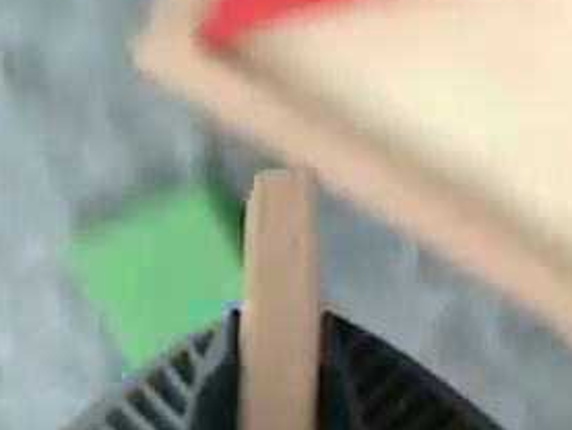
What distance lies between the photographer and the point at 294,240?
11.8 centimetres

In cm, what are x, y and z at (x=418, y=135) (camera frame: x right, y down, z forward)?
(2.6, -1.6, 18.2)

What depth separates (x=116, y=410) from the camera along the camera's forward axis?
4.06 inches

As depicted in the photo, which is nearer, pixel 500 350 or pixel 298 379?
pixel 298 379

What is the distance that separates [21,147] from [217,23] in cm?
5.1

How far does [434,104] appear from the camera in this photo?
180mm

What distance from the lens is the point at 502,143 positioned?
17.9 centimetres

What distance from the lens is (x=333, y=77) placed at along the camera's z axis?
182 mm

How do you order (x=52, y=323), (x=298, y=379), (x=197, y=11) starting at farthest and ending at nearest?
(x=52, y=323) → (x=197, y=11) → (x=298, y=379)

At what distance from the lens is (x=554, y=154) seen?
0.178 meters

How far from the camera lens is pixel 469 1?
0.173m

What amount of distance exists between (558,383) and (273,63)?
8.6 centimetres

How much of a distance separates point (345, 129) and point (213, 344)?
0.243 ft

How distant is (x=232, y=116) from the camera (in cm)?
18.2

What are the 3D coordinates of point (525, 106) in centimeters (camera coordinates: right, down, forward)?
(4.5, -2.1, 17.6)

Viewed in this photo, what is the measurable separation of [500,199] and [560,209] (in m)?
0.012

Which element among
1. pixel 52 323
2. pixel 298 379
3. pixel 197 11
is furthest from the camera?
pixel 52 323

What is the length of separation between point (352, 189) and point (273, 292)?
0.070m

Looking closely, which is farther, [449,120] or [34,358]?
[34,358]

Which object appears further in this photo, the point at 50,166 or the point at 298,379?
the point at 50,166

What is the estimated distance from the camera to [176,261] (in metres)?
0.188

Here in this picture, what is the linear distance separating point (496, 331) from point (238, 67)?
7.4cm

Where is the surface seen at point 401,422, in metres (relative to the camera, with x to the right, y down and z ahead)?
(0.013, 0.023, 0.105)
